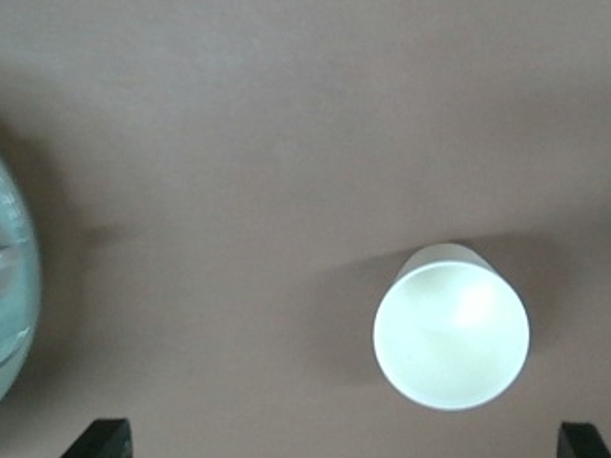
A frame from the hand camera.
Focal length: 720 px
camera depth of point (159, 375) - 47.5 cm
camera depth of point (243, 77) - 42.7 cm
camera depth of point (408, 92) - 41.4 cm
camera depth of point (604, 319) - 42.4 cm
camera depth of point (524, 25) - 39.6 cm
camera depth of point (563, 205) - 41.4 cm
